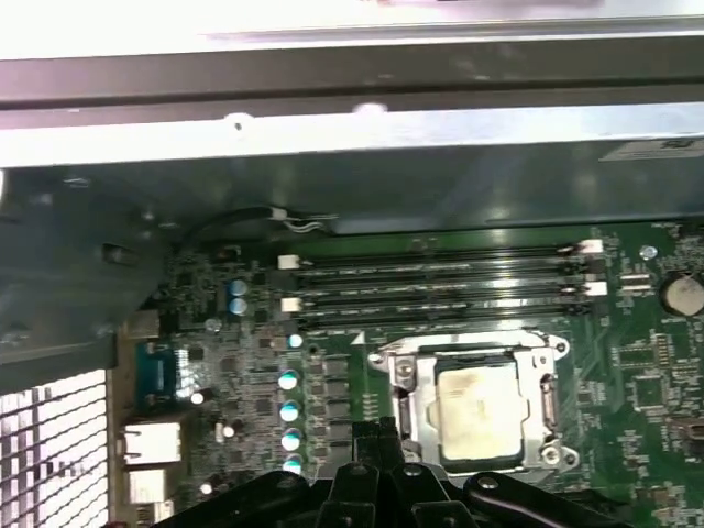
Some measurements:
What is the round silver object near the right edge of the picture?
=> It is a coin cell battery on the circuit board.
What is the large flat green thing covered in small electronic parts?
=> A computer motherboard.
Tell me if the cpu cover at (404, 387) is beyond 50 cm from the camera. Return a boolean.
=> false
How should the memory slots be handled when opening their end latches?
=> Press the latches gently, without forcing them.
